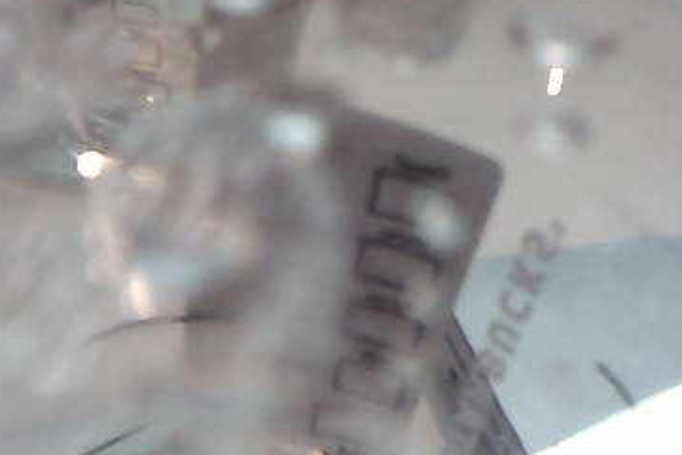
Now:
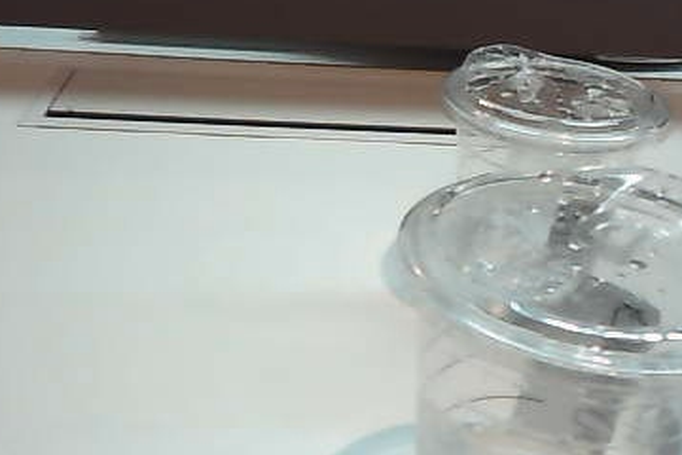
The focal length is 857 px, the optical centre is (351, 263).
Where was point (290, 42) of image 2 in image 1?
out of view
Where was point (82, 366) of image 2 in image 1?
out of view
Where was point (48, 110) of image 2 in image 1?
out of view
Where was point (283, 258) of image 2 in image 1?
out of view
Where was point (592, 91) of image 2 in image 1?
out of view
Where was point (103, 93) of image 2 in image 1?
out of view
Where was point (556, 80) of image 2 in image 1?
out of view
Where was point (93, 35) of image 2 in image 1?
out of view
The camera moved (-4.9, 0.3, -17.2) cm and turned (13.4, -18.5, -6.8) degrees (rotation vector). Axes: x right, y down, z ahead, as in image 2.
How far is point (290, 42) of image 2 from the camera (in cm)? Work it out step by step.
In image 1: out of view, so can't triangulate
Estimated depth ≈ 70.0 cm
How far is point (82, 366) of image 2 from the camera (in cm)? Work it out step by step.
In image 1: out of view, so can't triangulate
Estimated depth ≈ 36.5 cm
